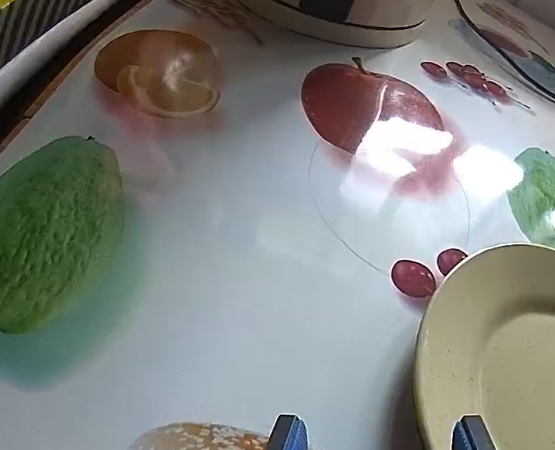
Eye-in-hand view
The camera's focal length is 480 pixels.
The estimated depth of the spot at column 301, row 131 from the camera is 9.1 inches.
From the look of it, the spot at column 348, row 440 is 5.9 inches from the camera.
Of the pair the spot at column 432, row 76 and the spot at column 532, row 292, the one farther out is the spot at column 432, row 76.
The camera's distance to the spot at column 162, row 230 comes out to 7.2 inches.
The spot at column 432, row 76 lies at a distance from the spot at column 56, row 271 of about 9.7 inches.
